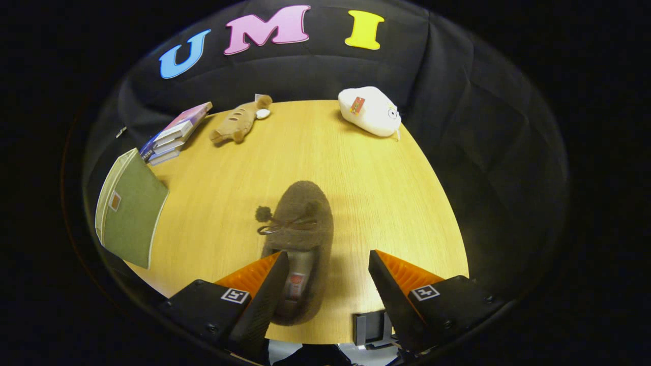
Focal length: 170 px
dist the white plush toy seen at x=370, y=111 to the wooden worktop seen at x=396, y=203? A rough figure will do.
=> 254 mm.
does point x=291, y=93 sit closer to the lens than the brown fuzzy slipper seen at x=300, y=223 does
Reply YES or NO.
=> NO.
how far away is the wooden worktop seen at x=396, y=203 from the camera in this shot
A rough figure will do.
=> 281 mm.
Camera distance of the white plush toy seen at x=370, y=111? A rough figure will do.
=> 350 mm.
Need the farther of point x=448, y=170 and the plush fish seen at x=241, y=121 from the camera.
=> Point x=448, y=170.
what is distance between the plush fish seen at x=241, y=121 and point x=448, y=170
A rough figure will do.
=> 851 mm.
